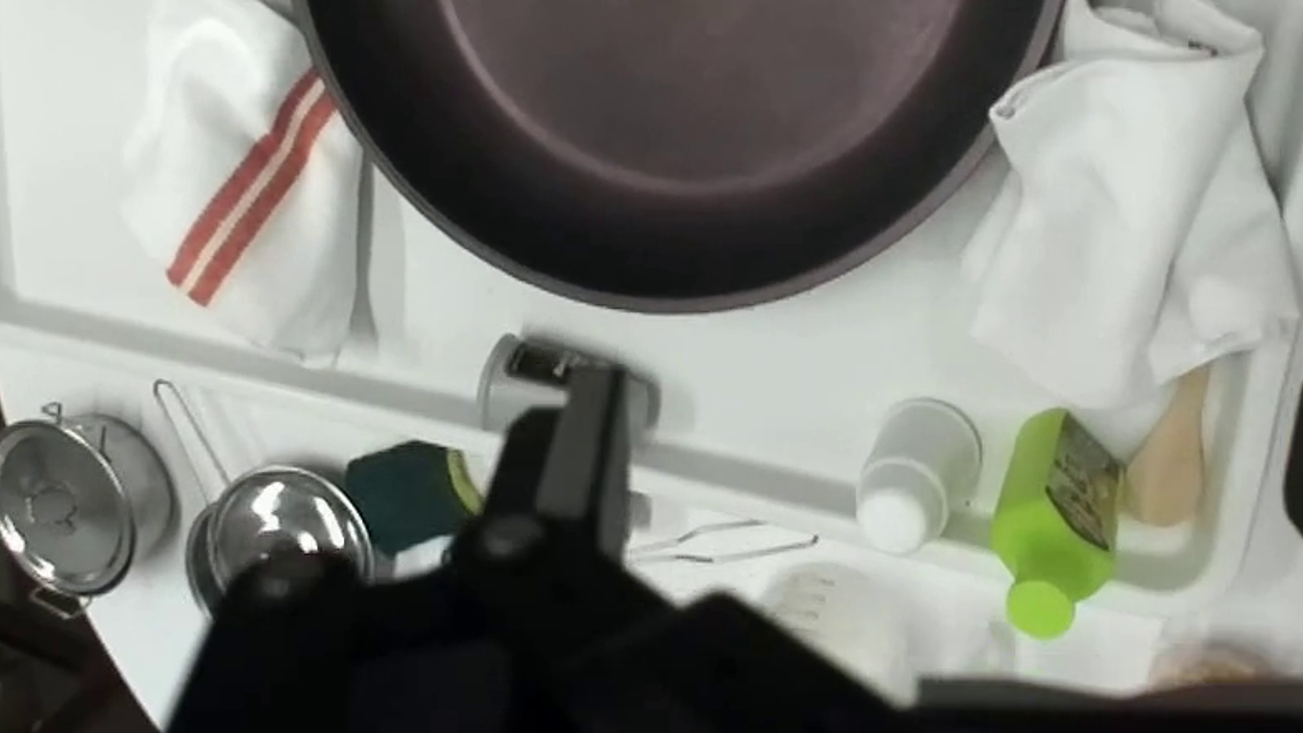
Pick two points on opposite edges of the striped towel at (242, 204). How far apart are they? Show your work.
Real size ≈ 14.9 cm
Edge pixels: (234, 332), (255, 0)
Size in the image = sqrt((255 - 234)^2 + (332 - 0)^2) = 333 px
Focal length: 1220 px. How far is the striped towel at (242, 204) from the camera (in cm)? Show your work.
Distance = focal length * real size / size in the image = 1220 * 14.9 / 333 = 54.6 cm
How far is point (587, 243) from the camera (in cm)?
52.1
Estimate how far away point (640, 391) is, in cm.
56.0
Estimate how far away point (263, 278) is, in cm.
55.1
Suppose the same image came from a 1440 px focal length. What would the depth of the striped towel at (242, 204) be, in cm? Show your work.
Distance = focal length * real size / size in the image = 1440 * 14.9 / 333 = 64.4 cm
